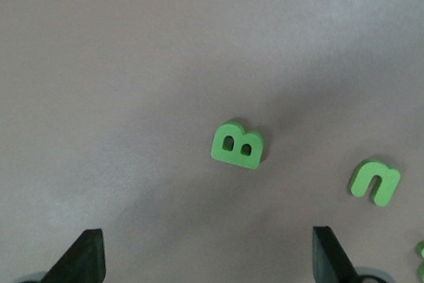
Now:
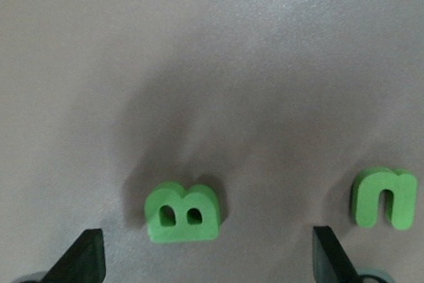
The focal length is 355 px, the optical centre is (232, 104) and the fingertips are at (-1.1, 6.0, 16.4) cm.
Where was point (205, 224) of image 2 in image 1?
[251, 157]
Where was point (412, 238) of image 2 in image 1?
[384, 217]
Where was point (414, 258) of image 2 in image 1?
[380, 231]
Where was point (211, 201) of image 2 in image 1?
[260, 143]
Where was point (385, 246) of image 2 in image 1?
[363, 215]
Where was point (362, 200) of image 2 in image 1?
[359, 178]
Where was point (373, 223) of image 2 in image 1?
[361, 195]
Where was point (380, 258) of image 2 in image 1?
[358, 224]
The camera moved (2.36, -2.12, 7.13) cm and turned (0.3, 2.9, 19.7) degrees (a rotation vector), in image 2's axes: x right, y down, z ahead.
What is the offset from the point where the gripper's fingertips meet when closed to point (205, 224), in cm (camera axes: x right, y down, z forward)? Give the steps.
In image 1: (251, 157)
Lens distortion: small
With the camera's turn undone = (251, 157) rotated by (-0.3, -2.9, -19.7) degrees = (250, 152)
Disparity in y = 152 − 224 = -72 px
Pixels from centre = 152 − 104 = 48 px
Depth = (focal length × move down − pixels from centre × move ahead) ÷ disparity = (355 × (-2.12) − 48 × 7.13) ÷ (-72) = (-752.6 − 342.24) ÷ (-72) = -1094.84 ÷ (-72) = 15.2 cm
Right of the camera = (x − centre x) × depth ÷ focal length = (205 − 232) × 15.2 ÷ 355 = -1.2 cm
Down from the camera = (y − centre y) × depth ÷ focal length = (224 − 104) × 15.2 ÷ 355 = 5.1 cm
Offset = (right, down, depth) − fingertips = (-1.2, 5.1, 15.2) − (-1.1, 6.0, 16.4) = (-0.1, -0.9, -1.2) cm
If I closed now, would that point be between the fingertips? yes
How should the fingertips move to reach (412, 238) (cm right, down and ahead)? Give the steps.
In image 1: (384, 217)
Lens distortion: small
With the camera's turn undone = (384, 217) rotated by (-0.3, -2.9, -19.7) degrees = (392, 163)
Disparity in y = 163 − 238 = -75 px
Pixels from centre = 163 − 104 = 59 px
Depth = (focal length × move down − pixels from centre × move ahead) ÷ disparity = (355 × (-2.12) − 59 × 7.13) ÷ (-75) = (-752.6 − 420.67) ÷ (-75) = -1173.27 ÷ (-75) = 15.6 cm
Right of the camera = (x − centre x) × depth ÷ focal length = (412 − 232) × 15.6 ÷ 355 = 7.9 cm
Down from the camera = (y − centre y) × depth ÷ focal length = (238 − 104) × 15.6 ÷ 355 = 5.9 cm
Offset = (right, down, depth) − fingertips = (7.9, 5.9, 15.6) − (-1.1, 6.0, 16.4) = (9.0, -0.1, -0.8) cm
If I closed now, would that point be between the fingertips? no
